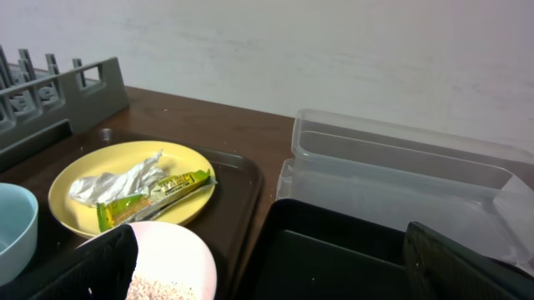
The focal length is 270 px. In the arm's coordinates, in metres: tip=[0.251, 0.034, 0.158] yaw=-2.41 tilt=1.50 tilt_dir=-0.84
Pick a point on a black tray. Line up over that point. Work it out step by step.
Black tray: pixel (219, 224)
Spot straight below the gripper: below the picture
Error right in the picture ≈ -0.037 m
Error up in the picture ≈ 0.167 m
Picture right, in the arm's axes = (cos(yaw), sin(yaw)) = (cos(-2.41), sin(-2.41)) = (-0.744, -0.668)
Picture up, in the arm's axes = (-sin(yaw), cos(yaw)) = (0.668, -0.744)
Move = error right × picture right + error up × picture up = -0.037 × (-0.744, -0.668) + 0.167 × (0.668, -0.744) = (0.139, -0.100) m
Target = tip + move = (0.251, 0.034) + (0.139, -0.100) = (0.390, -0.066) m
Length of the move = √(0.139² + (-0.100)²) = 0.171 m
Lined up already (within 0.02 m)? 0.171 ≥ 0.02, so no
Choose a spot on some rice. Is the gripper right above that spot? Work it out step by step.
Rice: pixel (145, 283)
Spot straight below the gripper: below the picture
Error right in the picture ≈ -0.088 m
Error up in the picture ≈ 0.079 m
Picture right, in the arm's axes = (cos(yaw), sin(yaw)) = (cos(-2.41), sin(-2.41)) = (-0.744, -0.668)
Picture up, in the arm's axes = (-sin(yaw), cos(yaw)) = (0.668, -0.744)
Move = error right × picture right + error up × picture up = -0.088 × (-0.744, -0.668) + 0.079 × (0.668, -0.744) = (0.118, 0.000) m
Target = tip + move = (0.251, 0.034) + (0.118, 0.000) = (0.369, 0.034) m
Length of the move = √(0.118² + 0.000²) = 0.118 m
Lined up (within 0.02 m)? 0.118 ≥ 0.02, so no
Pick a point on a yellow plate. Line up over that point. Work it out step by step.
Yellow plate: pixel (112, 159)
Spot straight below the gripper: below the picture
Error right in the picture ≈ -0.200 m
Error up in the picture ≈ 0.251 m
Picture right, in the arm's axes = (cos(yaw), sin(yaw)) = (cos(-2.41), sin(-2.41)) = (-0.744, -0.668)
Picture up, in the arm's axes = (-sin(yaw), cos(yaw)) = (0.668, -0.744)
Move = error right × picture right + error up × picture up = -0.200 × (-0.744, -0.668) + 0.251 × (0.668, -0.744) = (0.316, -0.053) m
Target = tip + move = (0.251, 0.034) + (0.316, -0.053) = (0.567, -0.019) m
Length of the move = √(0.316² + (-0.053)²) = 0.320 m
Lined up already (within 0.02 m)? 0.320 ≥ 0.02, so no
